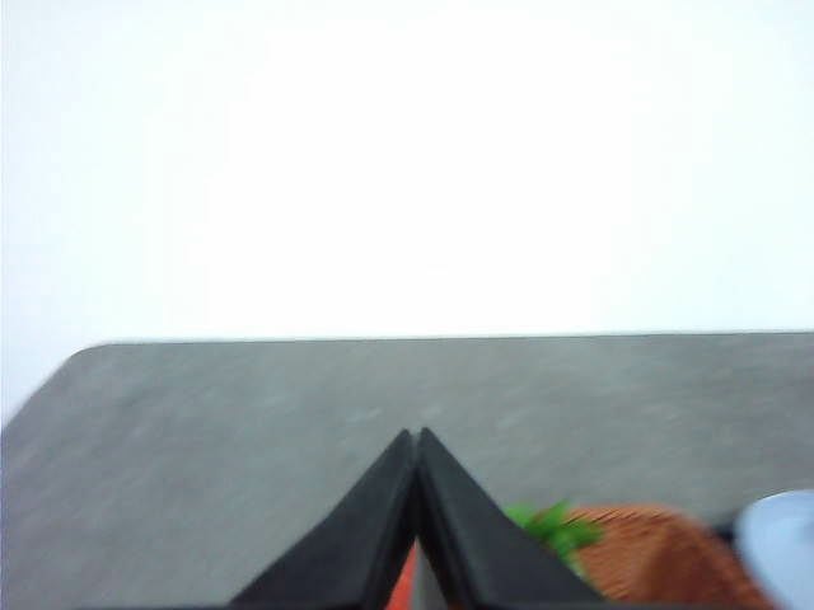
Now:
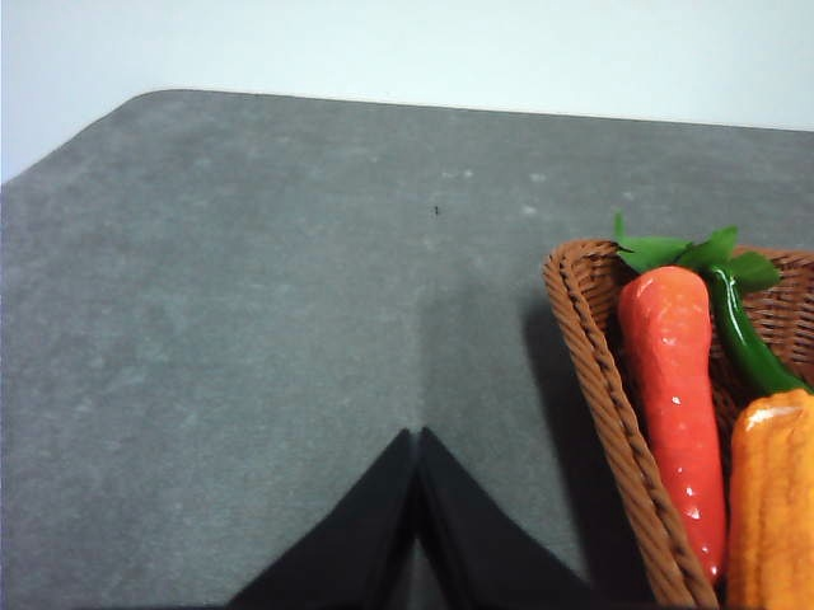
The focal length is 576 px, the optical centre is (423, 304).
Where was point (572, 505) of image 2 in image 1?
out of view
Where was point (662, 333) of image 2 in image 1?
out of view
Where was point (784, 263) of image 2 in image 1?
[605, 521]
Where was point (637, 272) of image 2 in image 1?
hidden
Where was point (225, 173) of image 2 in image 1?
[157, 441]
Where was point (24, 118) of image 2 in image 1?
out of view
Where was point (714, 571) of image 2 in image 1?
out of view
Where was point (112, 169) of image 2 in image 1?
[51, 450]
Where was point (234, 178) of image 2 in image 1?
[165, 446]
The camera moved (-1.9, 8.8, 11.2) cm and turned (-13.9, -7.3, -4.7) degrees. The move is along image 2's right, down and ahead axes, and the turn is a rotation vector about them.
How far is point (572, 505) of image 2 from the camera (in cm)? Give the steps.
Match in image 1: out of view, so can't triangulate
Depth ≈ 25.3 cm
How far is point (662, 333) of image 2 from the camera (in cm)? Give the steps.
Match in image 1: out of view, so can't triangulate
Depth ≈ 25.9 cm
